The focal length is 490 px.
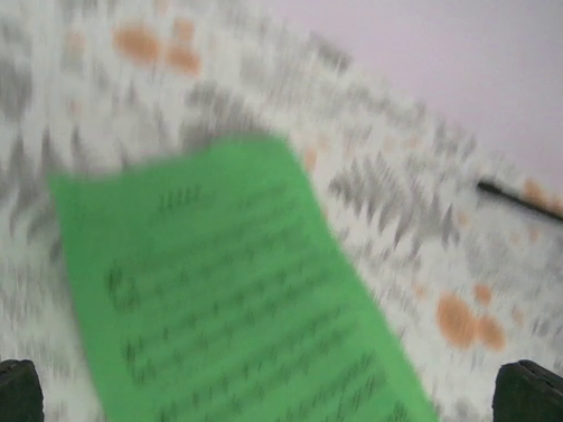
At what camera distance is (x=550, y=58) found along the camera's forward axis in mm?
505

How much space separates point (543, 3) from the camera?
465 millimetres

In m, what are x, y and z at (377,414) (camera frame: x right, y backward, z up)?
(0.068, -0.344, -0.144)

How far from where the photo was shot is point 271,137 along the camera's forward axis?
40.3 centimetres

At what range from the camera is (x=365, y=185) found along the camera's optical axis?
459mm

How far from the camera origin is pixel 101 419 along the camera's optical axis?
25.7 cm

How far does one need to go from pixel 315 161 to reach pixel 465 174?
0.208 m

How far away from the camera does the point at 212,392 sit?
0.293 metres

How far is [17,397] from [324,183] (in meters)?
0.363

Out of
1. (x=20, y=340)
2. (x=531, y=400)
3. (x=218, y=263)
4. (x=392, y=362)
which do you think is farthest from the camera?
(x=392, y=362)

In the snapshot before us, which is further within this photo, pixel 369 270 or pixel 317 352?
pixel 369 270

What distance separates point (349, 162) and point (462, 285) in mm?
155

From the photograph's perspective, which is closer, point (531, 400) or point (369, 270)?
point (531, 400)

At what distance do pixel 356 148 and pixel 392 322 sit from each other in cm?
17.4

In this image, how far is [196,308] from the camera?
314 millimetres

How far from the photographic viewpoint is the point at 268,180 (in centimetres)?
38.2

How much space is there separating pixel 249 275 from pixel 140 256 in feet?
0.257

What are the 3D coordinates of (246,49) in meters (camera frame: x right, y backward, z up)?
(-0.034, -0.470, 0.157)

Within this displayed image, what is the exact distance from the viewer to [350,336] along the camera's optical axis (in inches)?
14.31

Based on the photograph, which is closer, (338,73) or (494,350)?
(494,350)

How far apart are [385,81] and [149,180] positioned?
1.098 feet

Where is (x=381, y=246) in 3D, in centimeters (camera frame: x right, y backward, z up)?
(8.7, -42.9, -3.1)

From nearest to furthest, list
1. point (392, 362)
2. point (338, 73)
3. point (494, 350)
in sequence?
1. point (392, 362)
2. point (494, 350)
3. point (338, 73)
